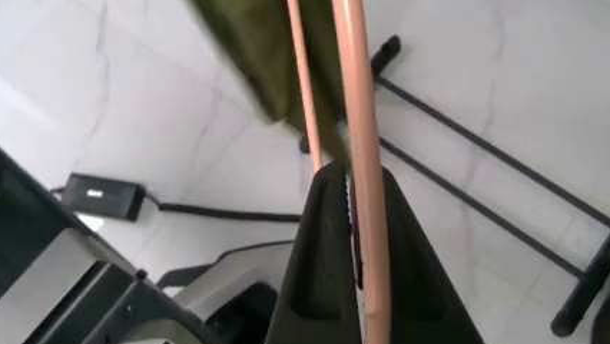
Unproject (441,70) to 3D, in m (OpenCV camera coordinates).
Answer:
(0.365, -0.270, 1.235)

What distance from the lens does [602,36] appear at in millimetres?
1196

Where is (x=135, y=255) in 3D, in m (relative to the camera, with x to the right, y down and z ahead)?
(-0.434, 0.214, 1.172)

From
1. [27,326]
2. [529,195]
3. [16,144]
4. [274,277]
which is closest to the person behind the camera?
[27,326]

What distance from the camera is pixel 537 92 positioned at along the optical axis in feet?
3.845

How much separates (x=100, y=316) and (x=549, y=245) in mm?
967

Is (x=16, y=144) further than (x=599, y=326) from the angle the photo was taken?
Yes

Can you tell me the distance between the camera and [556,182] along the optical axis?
108.5 centimetres

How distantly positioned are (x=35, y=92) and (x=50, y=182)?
31.5 cm

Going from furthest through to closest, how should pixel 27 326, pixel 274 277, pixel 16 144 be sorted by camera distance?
pixel 16 144 → pixel 274 277 → pixel 27 326

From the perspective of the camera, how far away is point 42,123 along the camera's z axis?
4.426ft

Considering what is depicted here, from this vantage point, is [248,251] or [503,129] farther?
[503,129]

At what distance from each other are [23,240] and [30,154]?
3.343ft

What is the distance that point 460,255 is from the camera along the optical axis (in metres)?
1.060

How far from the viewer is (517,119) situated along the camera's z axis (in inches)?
45.54

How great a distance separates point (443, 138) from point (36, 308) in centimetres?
98.0

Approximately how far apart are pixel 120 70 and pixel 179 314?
112.1 cm

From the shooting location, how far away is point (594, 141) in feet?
3.631

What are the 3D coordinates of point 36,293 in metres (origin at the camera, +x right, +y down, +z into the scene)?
(-0.249, 0.112, 0.422)

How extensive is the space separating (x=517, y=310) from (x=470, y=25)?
0.759 m

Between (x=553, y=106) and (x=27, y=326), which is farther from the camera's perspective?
(x=553, y=106)

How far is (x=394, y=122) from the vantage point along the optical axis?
3.951ft

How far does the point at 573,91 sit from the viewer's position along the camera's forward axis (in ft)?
3.801
